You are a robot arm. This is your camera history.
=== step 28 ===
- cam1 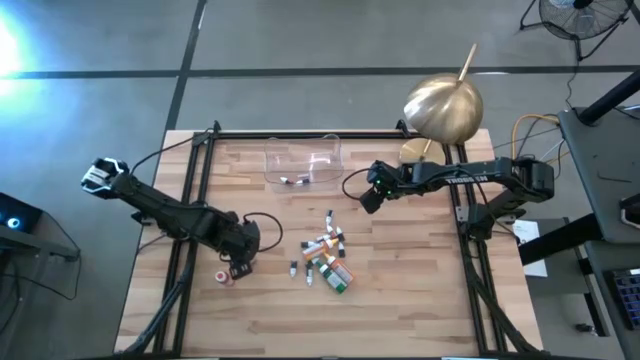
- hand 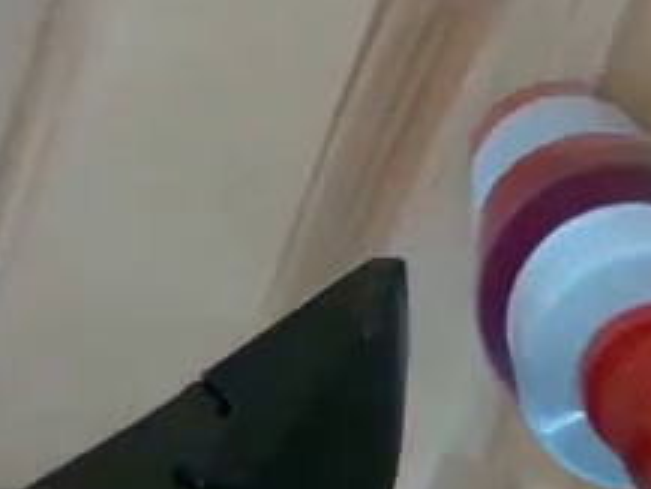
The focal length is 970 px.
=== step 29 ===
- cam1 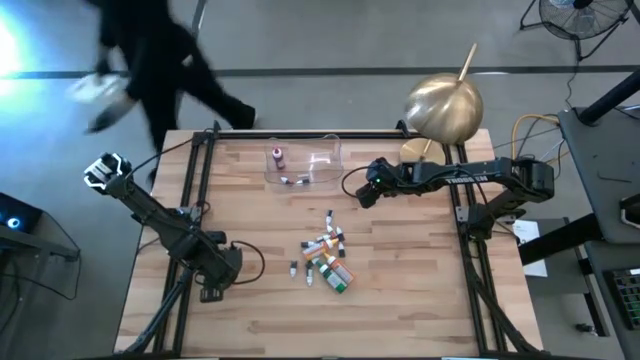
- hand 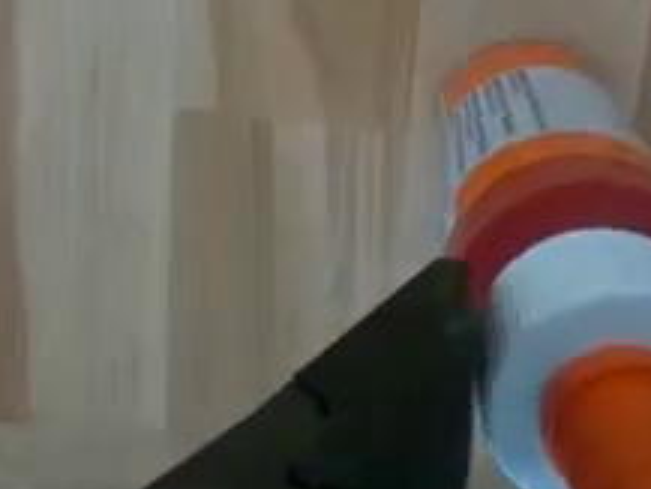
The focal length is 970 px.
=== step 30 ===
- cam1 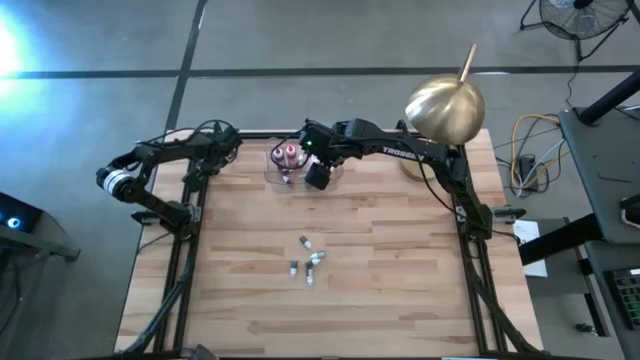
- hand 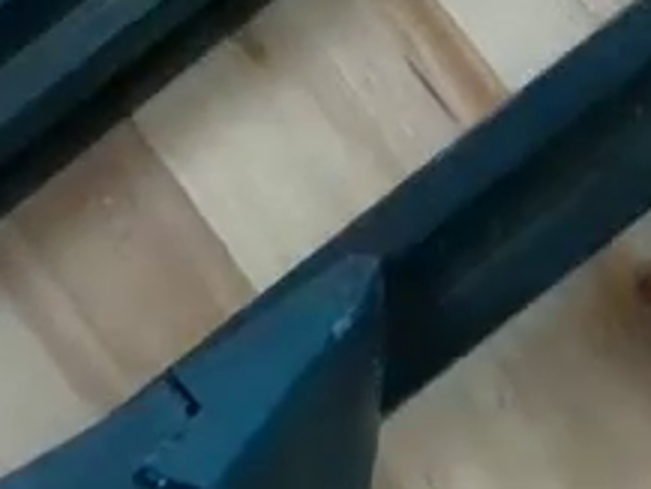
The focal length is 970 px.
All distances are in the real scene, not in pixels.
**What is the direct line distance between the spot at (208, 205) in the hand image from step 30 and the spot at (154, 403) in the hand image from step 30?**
Close to 7.0cm.

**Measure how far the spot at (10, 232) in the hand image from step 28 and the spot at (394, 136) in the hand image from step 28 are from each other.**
Roughly 8.4cm.

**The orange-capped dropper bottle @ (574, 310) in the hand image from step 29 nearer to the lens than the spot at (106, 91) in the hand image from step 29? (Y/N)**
Y.

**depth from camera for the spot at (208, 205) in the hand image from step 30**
It's roughly 14.3cm from the lens.

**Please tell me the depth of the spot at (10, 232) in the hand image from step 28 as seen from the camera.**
Around 22.1cm.

